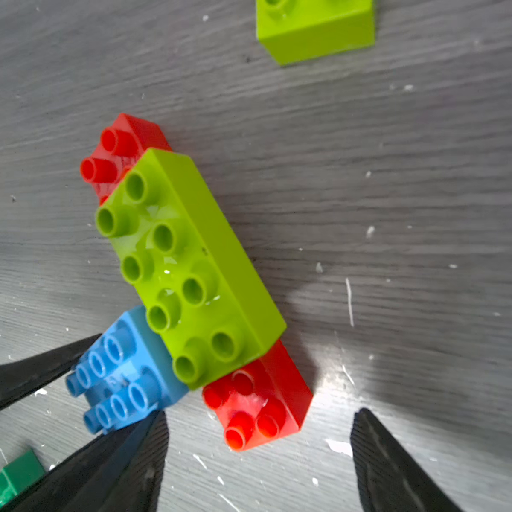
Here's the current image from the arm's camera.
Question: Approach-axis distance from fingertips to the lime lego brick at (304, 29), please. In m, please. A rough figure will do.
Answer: Roughly 0.04 m.

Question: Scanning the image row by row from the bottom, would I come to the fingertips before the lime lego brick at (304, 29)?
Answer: Yes.

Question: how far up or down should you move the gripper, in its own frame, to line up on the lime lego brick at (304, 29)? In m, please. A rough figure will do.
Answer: The up/down move of the end effector in its own frame that lines it up with the lime lego brick at (304, 29) is 0.11 m up.

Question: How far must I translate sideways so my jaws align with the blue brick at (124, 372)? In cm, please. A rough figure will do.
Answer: Roughly 5 cm left for the blue brick at (124, 372).

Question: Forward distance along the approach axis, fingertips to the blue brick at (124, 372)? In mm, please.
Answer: 12 mm from the fingertips.

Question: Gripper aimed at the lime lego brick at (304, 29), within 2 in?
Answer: no

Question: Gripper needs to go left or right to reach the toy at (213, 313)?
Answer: I'm going with left.

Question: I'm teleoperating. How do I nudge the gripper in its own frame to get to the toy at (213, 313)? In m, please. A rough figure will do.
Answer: The TCP reaches the toy at (213, 313) after a tool-frame translation of 0.02 m left, 0.04 m up and 0.01 m forward.

